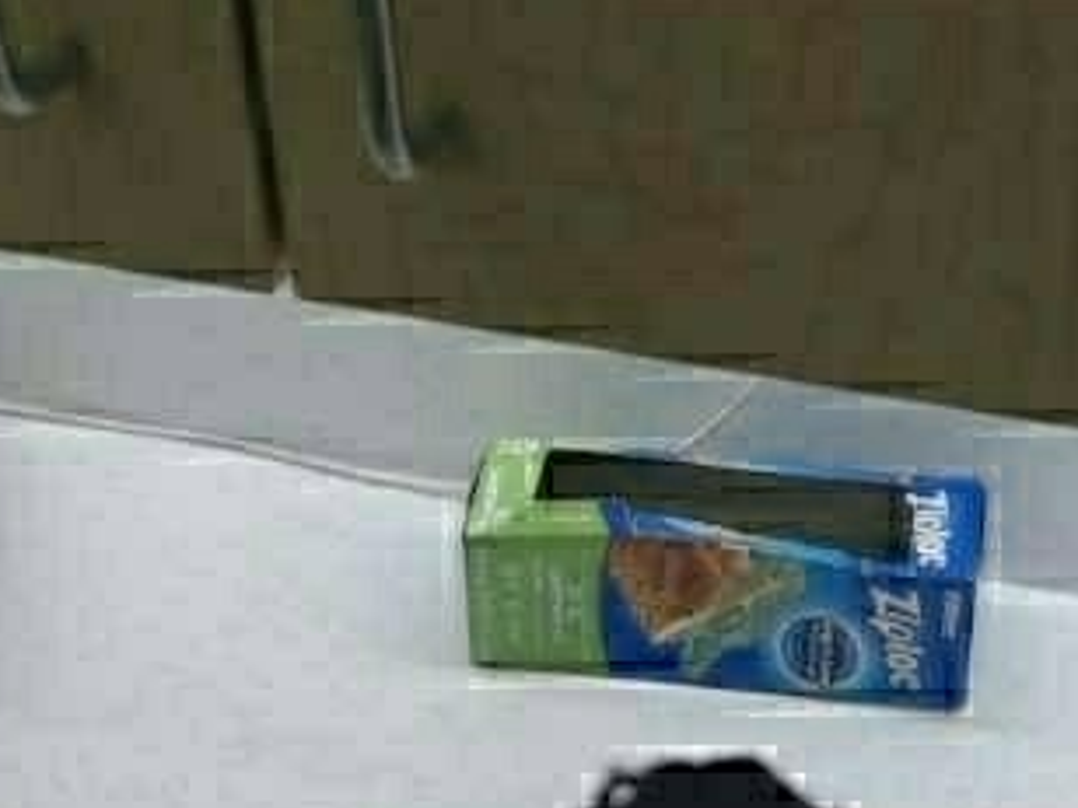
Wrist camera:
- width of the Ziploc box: 7.5 cm
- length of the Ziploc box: 16.7 cm
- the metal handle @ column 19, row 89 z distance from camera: 39.5 cm
